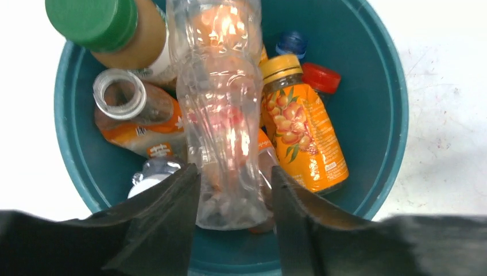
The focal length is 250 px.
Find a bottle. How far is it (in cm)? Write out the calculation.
Position in the image: (301, 135)
Edges: (270, 59), (325, 191)
Size in the image = √((325 - 270)² + (191 - 59)²) = 143 px
Physical size ≈ 11.6 cm
Depth = focal length · physical size / size in the image = 250 · 11.6 / 143 = 20.3 cm
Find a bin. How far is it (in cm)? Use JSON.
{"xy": [350, 46], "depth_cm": 22.0}
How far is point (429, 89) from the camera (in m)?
0.51
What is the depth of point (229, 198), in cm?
13.9
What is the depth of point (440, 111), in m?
0.50
